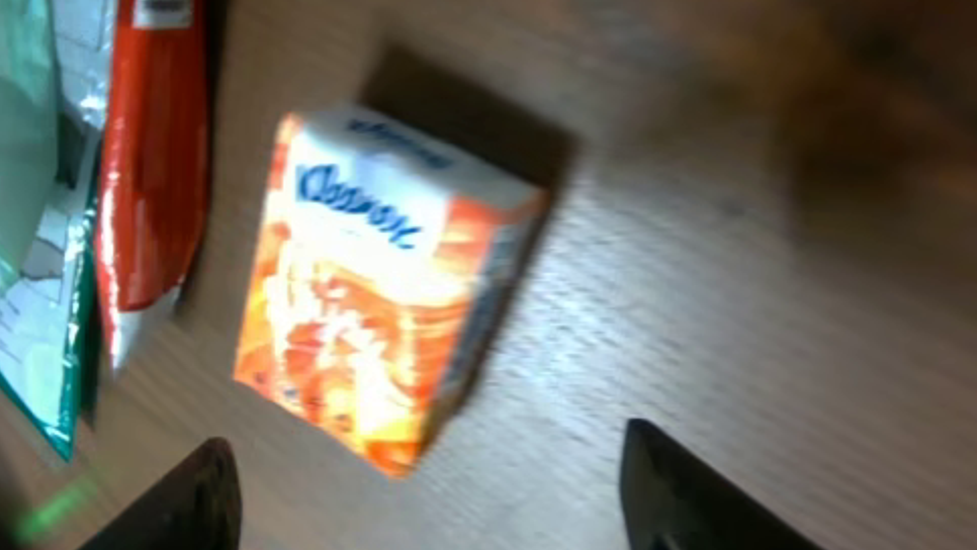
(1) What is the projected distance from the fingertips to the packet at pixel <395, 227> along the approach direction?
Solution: approximately 1.8 in
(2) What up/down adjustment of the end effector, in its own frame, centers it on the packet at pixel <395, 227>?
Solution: 0.8 in up
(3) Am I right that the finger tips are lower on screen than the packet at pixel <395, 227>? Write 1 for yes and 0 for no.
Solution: 1
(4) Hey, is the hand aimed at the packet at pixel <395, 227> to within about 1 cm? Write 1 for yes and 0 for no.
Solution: 0
